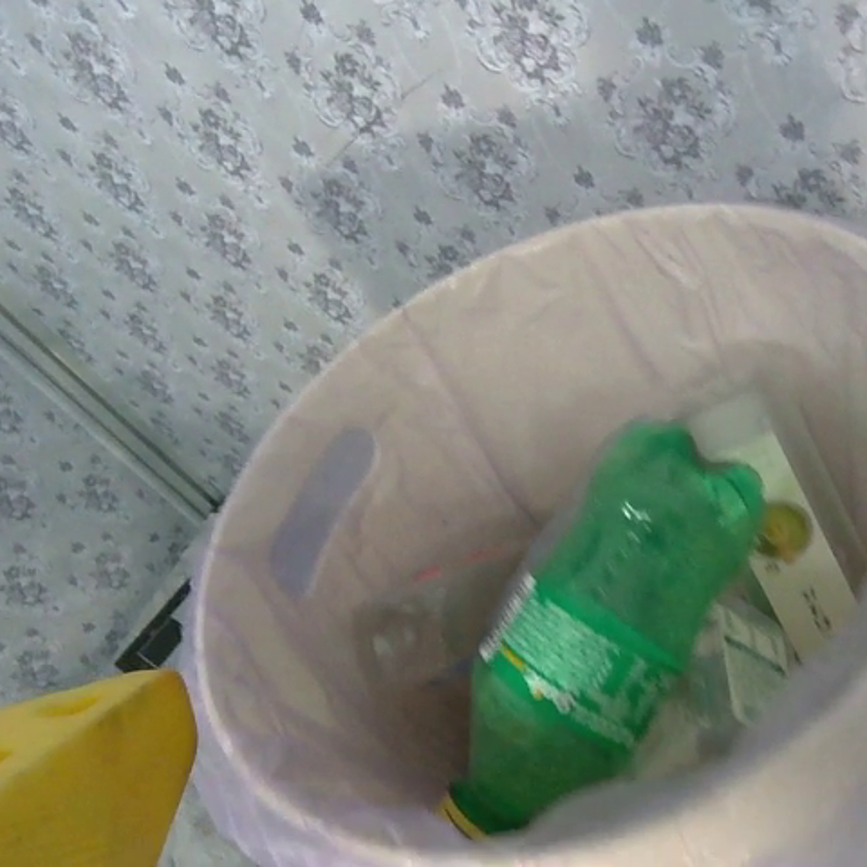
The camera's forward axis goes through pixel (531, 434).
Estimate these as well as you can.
Query: vector from the fingertips to the green bottle, camera axes (x right, y down, z forward), in cm?
Result: (2.3, 2.3, 12.2)
